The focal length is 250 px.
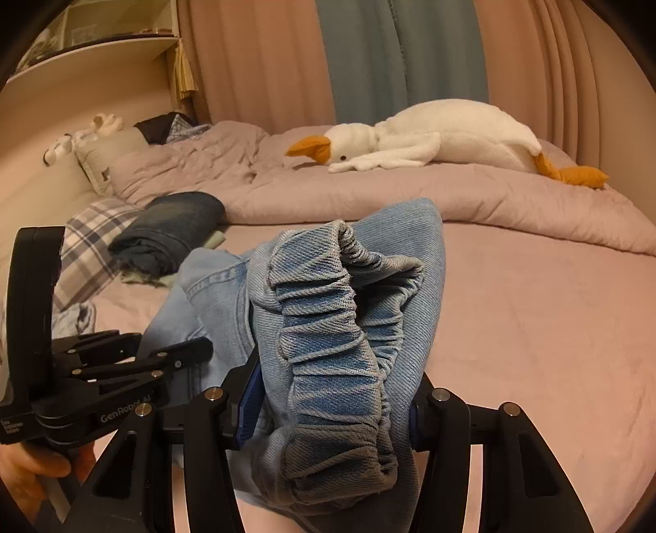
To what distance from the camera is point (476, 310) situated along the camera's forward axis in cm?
25.4

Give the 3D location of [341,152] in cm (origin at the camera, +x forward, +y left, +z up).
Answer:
(62.2, -3.8, 34.8)

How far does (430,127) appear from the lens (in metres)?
0.479

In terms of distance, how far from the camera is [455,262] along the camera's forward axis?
327mm

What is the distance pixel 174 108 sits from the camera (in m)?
1.109

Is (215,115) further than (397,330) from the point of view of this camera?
Yes

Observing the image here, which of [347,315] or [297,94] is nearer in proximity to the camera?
[347,315]

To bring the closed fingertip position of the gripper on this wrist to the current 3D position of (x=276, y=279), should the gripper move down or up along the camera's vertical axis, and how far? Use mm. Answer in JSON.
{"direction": "up", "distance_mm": 37}

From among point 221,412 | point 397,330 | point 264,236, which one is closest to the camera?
point 221,412

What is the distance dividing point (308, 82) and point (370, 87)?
1.041ft

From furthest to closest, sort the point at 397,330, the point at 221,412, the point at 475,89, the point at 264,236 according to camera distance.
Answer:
1. the point at 475,89
2. the point at 264,236
3. the point at 397,330
4. the point at 221,412

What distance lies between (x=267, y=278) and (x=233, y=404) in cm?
4.5

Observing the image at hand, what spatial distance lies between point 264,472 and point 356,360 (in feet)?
0.193

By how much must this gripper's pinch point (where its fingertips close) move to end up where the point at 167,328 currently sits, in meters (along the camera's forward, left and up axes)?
(0.037, 0.125, 0.000)

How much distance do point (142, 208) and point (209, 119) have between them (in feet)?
3.106

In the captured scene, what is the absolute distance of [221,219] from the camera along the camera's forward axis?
54.1 cm

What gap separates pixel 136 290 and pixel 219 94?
1299mm

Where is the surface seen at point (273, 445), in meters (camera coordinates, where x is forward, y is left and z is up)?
(0.078, 0.020, -0.061)

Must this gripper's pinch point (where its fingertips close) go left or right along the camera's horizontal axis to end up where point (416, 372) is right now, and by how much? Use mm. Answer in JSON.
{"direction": "right", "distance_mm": 32}

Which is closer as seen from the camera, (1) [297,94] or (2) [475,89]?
(2) [475,89]

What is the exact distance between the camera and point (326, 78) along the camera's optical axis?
0.940 m

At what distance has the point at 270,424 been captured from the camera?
0.311 ft

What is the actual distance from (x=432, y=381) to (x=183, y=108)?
1.765m

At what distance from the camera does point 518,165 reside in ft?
1.417

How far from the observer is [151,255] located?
0.377 metres

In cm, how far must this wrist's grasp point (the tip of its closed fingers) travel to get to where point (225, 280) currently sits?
7.4

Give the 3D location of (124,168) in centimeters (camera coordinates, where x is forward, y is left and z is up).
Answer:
(57.8, 68.0, 37.7)
